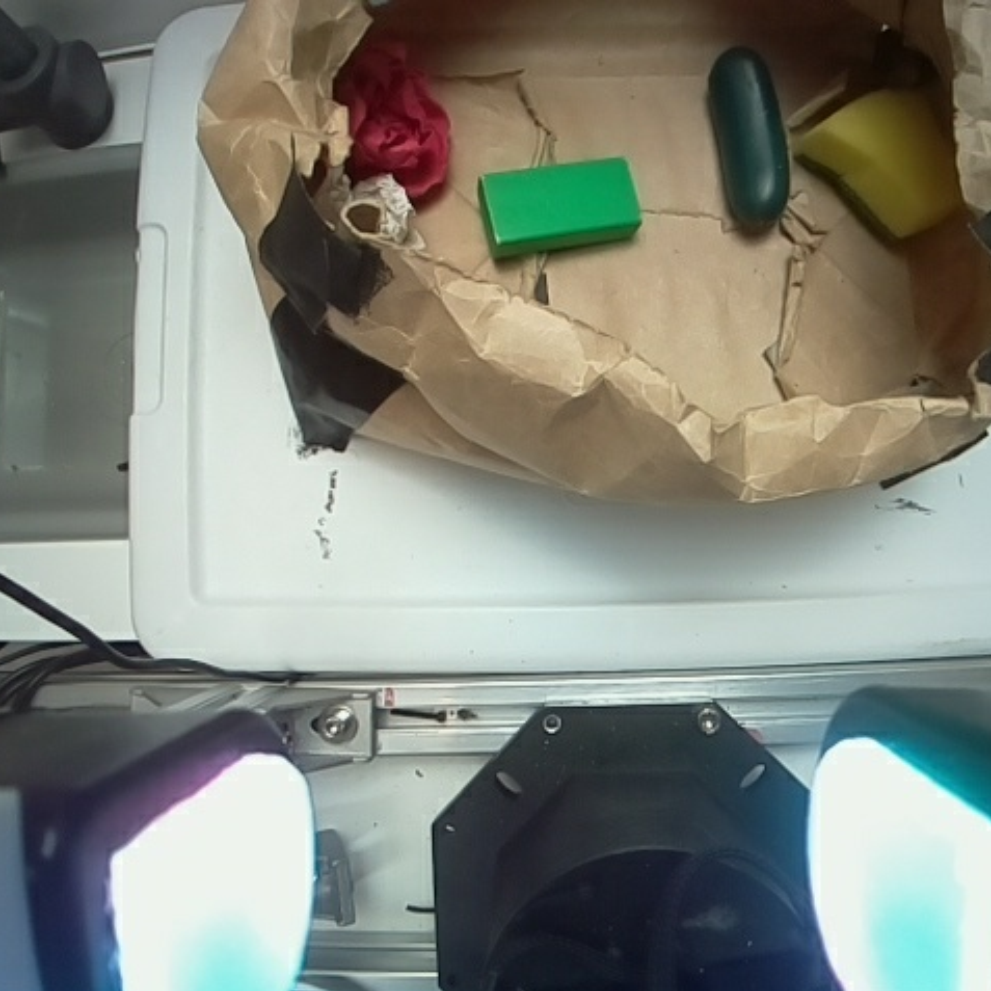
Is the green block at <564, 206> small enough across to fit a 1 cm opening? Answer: nope
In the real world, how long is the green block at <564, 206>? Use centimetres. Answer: 6.0 cm
